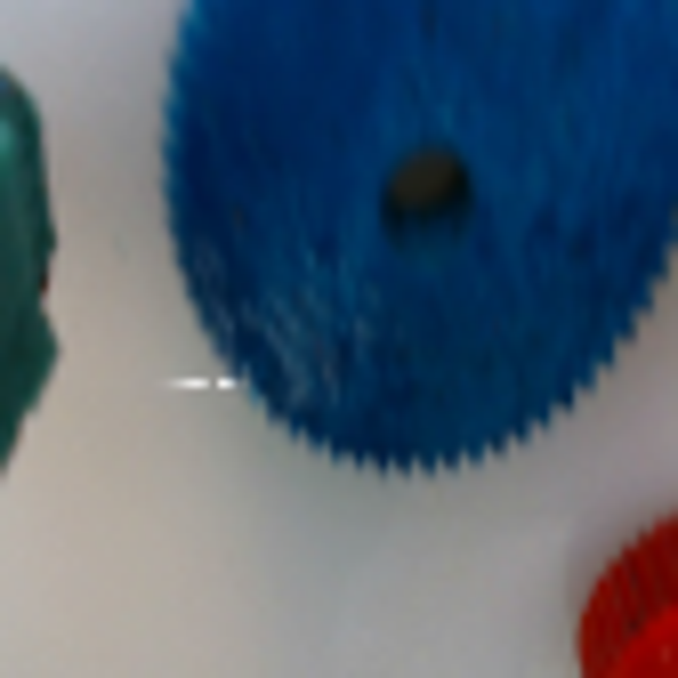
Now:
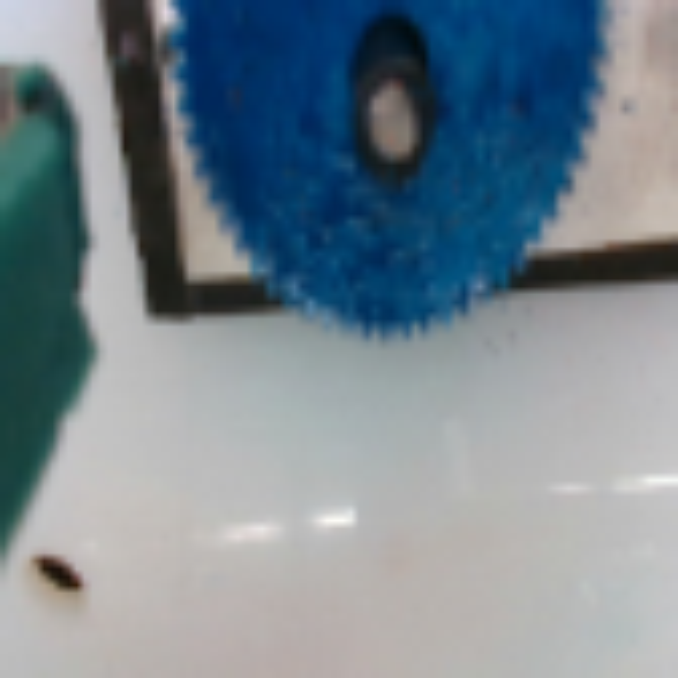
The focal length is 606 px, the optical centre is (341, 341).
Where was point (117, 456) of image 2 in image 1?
[60, 528]
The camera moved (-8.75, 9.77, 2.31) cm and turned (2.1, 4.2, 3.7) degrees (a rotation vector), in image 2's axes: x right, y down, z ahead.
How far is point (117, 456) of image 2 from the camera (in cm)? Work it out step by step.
In image 1: (60, 528)
Lens distortion: too large to triangulate
Depth ~ 37.7 cm
